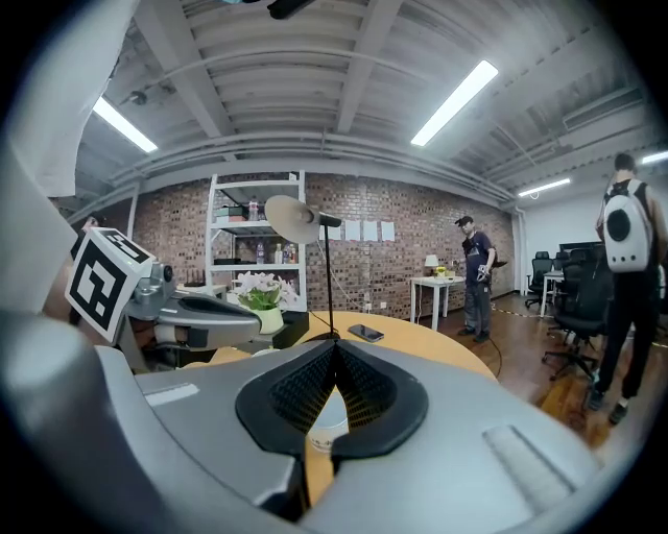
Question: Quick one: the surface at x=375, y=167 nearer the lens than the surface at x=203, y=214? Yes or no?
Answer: no

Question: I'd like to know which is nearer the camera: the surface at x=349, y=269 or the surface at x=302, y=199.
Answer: The surface at x=302, y=199 is the nearer one.

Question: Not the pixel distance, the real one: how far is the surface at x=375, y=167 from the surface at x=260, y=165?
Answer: The distance is about 5.7 feet.

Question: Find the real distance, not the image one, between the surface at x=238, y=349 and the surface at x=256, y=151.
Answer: Estimated: 7.5 feet.

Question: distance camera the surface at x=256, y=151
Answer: 5.5 feet.

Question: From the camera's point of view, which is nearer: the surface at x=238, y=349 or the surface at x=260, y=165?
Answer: The surface at x=238, y=349 is closest.

